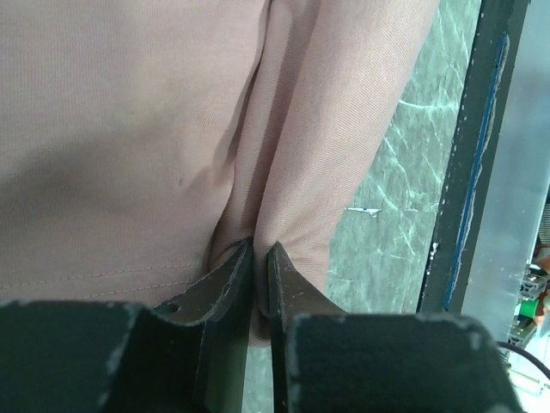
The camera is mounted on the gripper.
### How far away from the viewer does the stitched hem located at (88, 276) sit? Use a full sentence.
The stitched hem located at (88, 276) is at a depth of 11.3 cm.

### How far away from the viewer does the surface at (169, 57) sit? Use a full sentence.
The surface at (169, 57) is at a depth of 11.3 cm.

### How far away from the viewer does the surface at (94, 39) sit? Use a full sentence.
The surface at (94, 39) is at a depth of 9.7 cm.

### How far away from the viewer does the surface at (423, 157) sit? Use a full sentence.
The surface at (423, 157) is at a depth of 28.0 cm.

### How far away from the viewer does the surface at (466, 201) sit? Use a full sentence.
The surface at (466, 201) is at a depth of 36.4 cm.

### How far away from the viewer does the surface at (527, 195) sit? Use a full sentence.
The surface at (527, 195) is at a depth of 56.5 cm.

